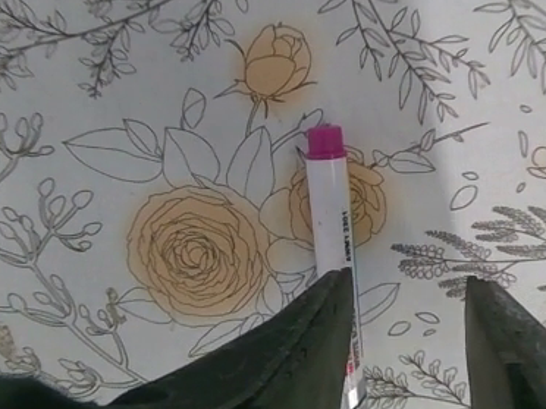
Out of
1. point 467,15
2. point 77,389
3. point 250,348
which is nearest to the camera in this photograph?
point 250,348

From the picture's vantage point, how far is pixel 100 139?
17.9cm

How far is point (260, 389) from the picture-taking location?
83 millimetres

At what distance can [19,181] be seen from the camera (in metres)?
0.187

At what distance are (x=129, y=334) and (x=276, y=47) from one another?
92 millimetres

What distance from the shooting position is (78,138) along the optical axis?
0.180 m

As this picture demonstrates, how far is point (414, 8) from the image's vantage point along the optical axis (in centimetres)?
15.5

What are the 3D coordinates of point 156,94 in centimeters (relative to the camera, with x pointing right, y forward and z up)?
(-2.9, 17.3, 2.8)

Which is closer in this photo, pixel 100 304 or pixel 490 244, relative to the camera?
pixel 490 244

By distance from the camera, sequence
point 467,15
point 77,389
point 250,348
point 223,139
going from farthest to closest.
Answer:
1. point 77,389
2. point 223,139
3. point 467,15
4. point 250,348

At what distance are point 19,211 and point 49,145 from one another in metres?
0.021

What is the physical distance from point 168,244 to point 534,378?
12.2 cm

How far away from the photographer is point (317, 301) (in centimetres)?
12.4

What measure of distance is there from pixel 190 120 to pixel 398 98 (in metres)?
0.055

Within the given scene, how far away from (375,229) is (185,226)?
0.169 feet

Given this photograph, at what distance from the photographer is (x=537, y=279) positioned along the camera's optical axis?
16.5 centimetres

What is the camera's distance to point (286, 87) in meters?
0.166

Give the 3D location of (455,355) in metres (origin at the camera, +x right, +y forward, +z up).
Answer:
(0.052, 0.175, -0.044)

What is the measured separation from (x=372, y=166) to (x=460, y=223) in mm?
29

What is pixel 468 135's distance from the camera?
160mm

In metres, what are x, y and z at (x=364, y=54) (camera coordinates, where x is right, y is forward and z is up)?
(0.024, 0.160, 0.038)

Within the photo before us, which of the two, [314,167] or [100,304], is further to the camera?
[100,304]
